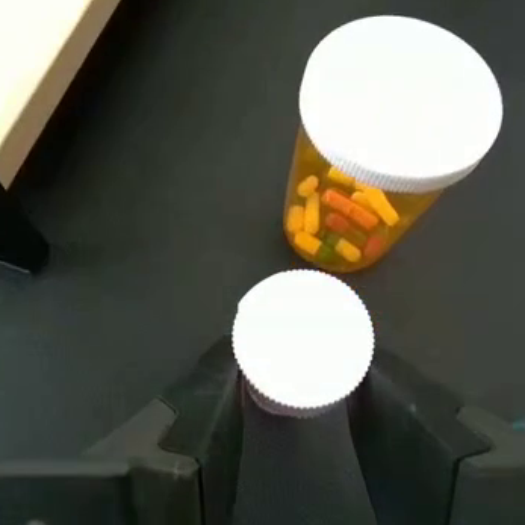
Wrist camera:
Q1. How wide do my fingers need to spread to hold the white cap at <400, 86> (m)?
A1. 0.045

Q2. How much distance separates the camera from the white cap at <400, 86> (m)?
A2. 0.112

